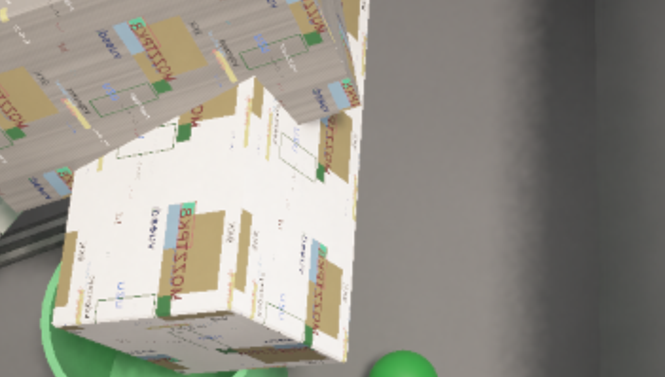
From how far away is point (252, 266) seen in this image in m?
0.361

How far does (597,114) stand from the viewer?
58.8 cm

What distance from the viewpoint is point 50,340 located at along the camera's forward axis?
442mm

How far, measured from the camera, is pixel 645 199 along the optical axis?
0.460 meters

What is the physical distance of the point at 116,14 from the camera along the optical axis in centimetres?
35.0

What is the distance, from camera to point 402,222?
57.3cm

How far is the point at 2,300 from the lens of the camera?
1.852 feet
